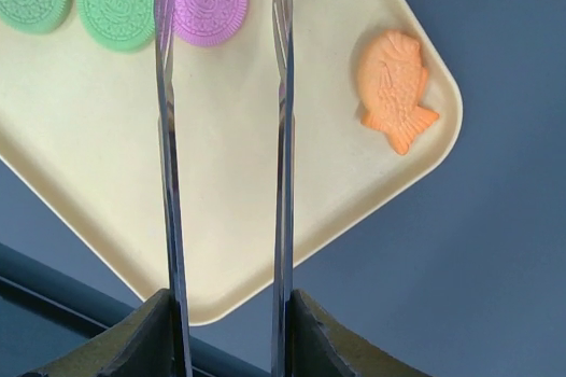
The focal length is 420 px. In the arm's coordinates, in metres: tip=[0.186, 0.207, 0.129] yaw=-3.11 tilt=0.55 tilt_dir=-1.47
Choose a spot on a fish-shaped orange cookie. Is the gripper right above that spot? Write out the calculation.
Fish-shaped orange cookie: pixel (391, 73)
Spot straight below the gripper: (242, 210)
Offset right in the picture ≈ 0.076 m
Offset up in the picture ≈ 0.079 m
Picture right, in the arm's axes = (cos(yaw), sin(yaw)) = (cos(-3.11), sin(-3.11)) = (-1.000, -0.032)
Picture up, in the arm's axes = (-sin(yaw), cos(yaw)) = (0.032, -1.000)
Move = offset right × picture right + offset up × picture up = 0.076 × (-1.000, -0.032) + 0.079 × (0.032, -1.000) = (-0.073, -0.081) m
Goal = tip + move = (0.186, 0.207) + (-0.073, -0.081) = (0.113, 0.126) m
Length of the move = √((-0.073)² + (-0.081)²) = 0.109 m
Lined up (within 0.02 m)? 0.109 ≥ 0.02, so no
